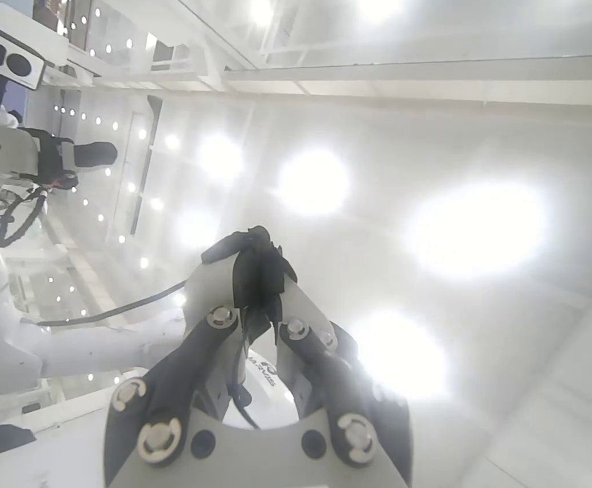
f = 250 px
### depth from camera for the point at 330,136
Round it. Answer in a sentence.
In this image, the depth of the point at 330,136 is roughly 4.8 metres.

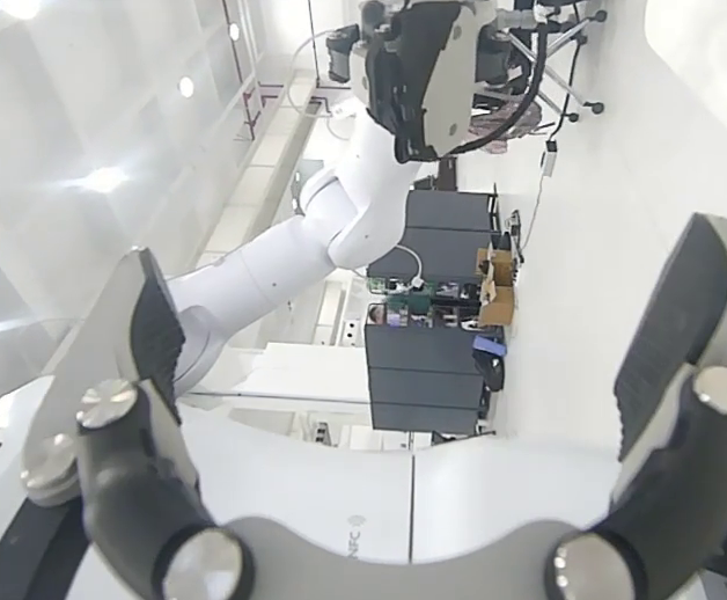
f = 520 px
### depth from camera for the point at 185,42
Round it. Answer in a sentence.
In this image, the depth of the point at 185,42 is roughly 6.4 metres.

